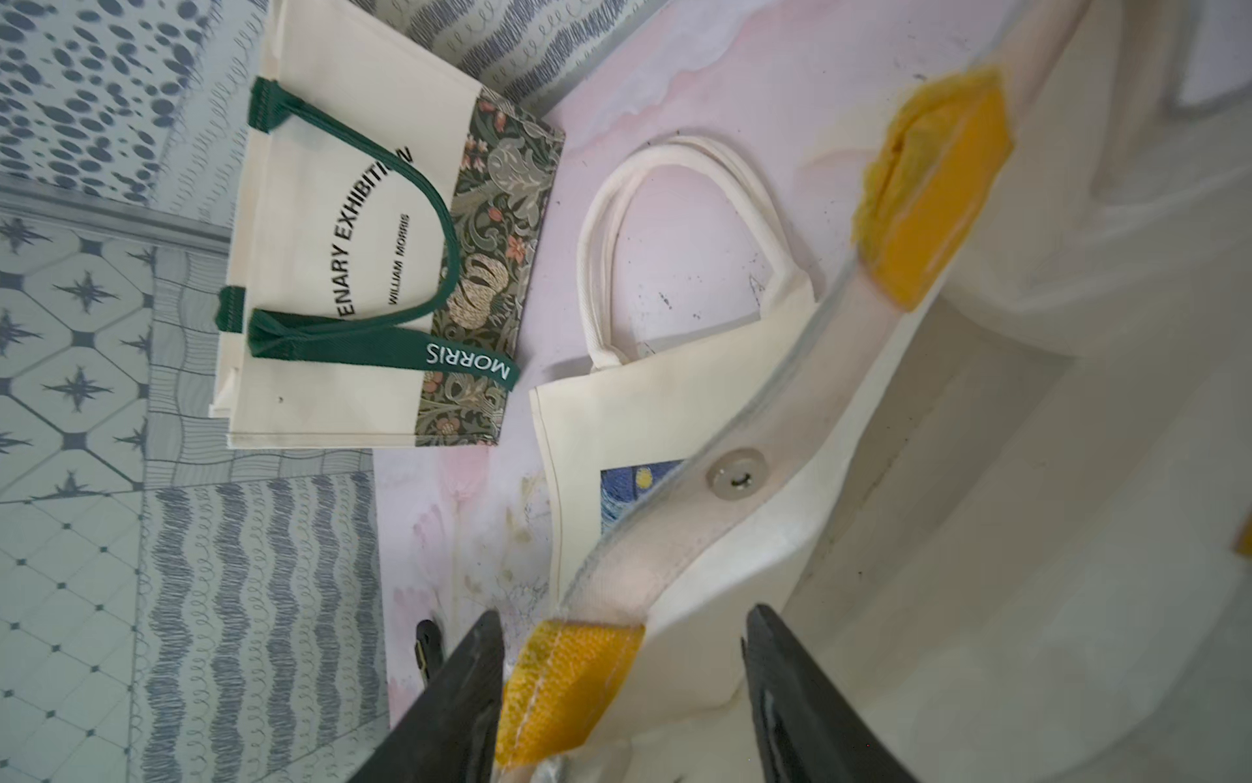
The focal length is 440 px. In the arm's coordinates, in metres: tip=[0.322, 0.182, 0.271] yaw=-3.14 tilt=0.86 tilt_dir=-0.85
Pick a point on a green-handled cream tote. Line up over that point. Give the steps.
Green-handled cream tote: at (325, 285)
Going straight down, the gripper lands at: (851, 511)
Offset right in the picture ≈ -0.369 m
Offset up in the picture ≈ 0.167 m
Picture right, in the arm's axes = (cos(yaw), sin(yaw)) = (cos(-3.14), sin(-3.14)) = (-1.000, -0.002)
Picture up, in the arm's axes = (-sin(yaw), cos(yaw)) = (0.002, -1.000)
Move = offset right * picture right + offset up * picture up = -0.369 * (-1.000, -0.002) + 0.167 * (0.002, -1.000) = (0.369, -0.166) m
New position = tip + move = (0.322, 0.182) + (0.369, -0.166) = (0.691, 0.016) m
Length of the move = sqrt(0.369^2 + (-0.166)^2) = 0.405 m
Lined up already (within 0.02 m)? 0.405 >= 0.02, so no
